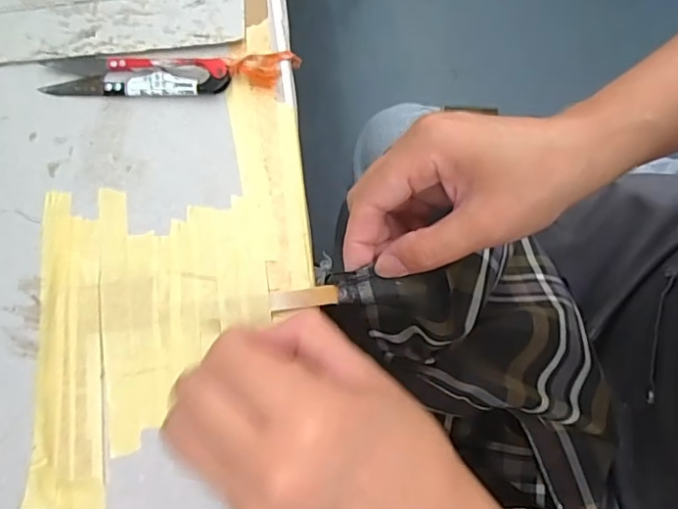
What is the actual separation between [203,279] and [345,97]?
3.023ft

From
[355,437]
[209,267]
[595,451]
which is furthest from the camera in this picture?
[595,451]

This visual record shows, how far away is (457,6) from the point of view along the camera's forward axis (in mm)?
1231

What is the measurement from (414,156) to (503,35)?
3.705 ft

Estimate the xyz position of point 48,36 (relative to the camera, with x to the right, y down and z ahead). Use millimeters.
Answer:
(-168, -126, 317)

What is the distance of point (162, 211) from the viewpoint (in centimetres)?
28.6

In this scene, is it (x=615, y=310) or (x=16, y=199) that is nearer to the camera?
(x=16, y=199)

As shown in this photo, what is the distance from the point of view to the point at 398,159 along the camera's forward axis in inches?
9.69

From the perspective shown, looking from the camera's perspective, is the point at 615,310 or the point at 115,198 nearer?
the point at 115,198

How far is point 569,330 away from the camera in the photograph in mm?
396

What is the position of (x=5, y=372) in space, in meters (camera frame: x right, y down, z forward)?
(-0.160, 0.056, 0.262)

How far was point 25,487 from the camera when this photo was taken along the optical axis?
24.7 centimetres

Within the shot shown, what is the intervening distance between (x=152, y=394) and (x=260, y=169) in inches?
4.94

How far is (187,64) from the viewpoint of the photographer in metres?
0.303

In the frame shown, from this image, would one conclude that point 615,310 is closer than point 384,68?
Yes

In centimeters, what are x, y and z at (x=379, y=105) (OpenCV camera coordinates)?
(8.5, -31.7, 116.6)

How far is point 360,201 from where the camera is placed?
258 millimetres

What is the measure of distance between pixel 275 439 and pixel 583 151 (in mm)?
175

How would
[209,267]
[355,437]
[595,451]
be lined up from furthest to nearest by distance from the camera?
[595,451], [209,267], [355,437]

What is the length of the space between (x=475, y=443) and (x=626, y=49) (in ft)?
3.621

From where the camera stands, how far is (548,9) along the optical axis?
3.989 ft

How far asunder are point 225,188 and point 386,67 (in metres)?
1.000

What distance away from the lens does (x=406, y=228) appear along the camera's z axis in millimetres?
287
